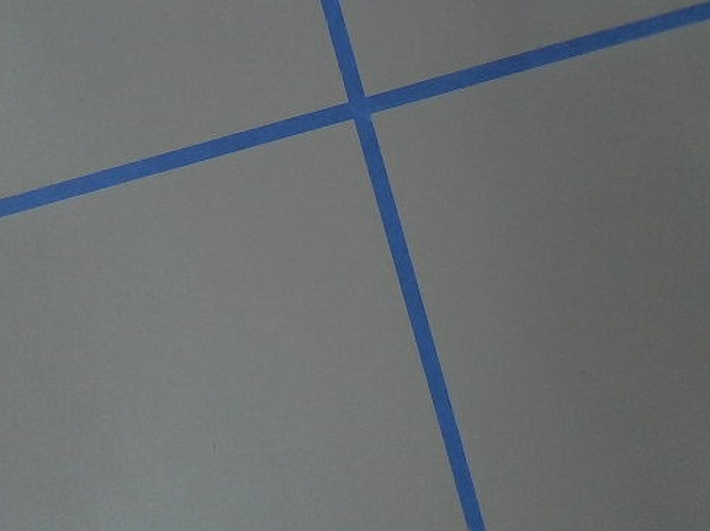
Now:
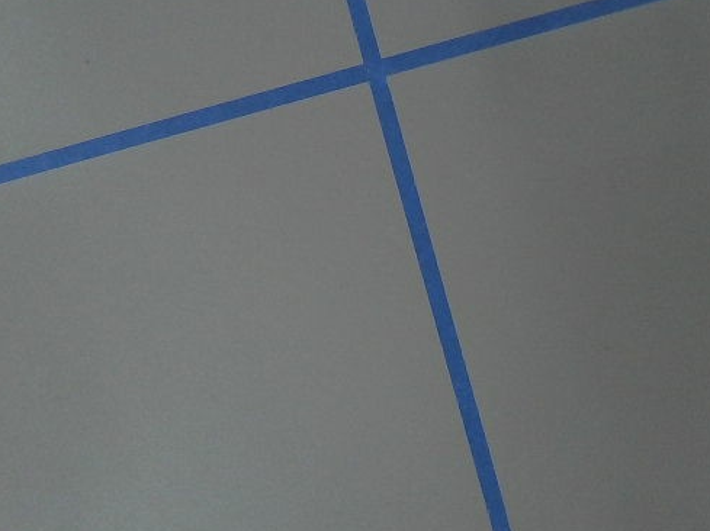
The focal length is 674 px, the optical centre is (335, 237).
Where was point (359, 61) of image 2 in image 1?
[344, 100]
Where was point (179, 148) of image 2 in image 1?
[171, 183]
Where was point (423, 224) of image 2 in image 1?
[406, 255]
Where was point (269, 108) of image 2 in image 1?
[258, 144]
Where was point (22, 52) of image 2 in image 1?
[19, 91]
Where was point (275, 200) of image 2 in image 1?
[264, 233]
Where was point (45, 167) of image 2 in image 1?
[42, 202]
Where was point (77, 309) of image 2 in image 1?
[74, 338]
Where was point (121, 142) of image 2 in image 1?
[115, 178]
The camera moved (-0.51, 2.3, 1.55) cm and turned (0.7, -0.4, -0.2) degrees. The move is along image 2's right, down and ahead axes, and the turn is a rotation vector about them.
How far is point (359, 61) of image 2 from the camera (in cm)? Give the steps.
Match in image 1: (344, 100)
Lens distortion: small
Without the rotation = (344, 100) rotated by (-0.7, 0.4, 0.2) degrees = (349, 109)
Parallax in y = 109 - 61 = 48 px
Pixels from centre = 109 - 237 = -128 px
Depth = (focal length * move down - pixels from centre * move ahead) / parallax = (674 * 2.3 - (-128) * 1.55) / 48 = (1550.2 - (-198.4)) / 48 = 1748.6 / 48 = 36.4 cm
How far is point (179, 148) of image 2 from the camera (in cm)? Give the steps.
Match in image 1: (171, 183)
Lens distortion: small
Without the rotation = (171, 183) rotated by (-0.7, 0.4, 0.2) degrees = (176, 191)
Parallax in y = 191 - 148 = 43 px
Pixels from centre = 191 - 237 = -46 px
Depth = (focal length * move down - pixels from centre * move ahead) / parallax = (674 * 2.3 - (-46) * 1.55) / 43 = (1550.2 - (-71.3)) / 43 = 1621.5 / 43 = 37.7 cm
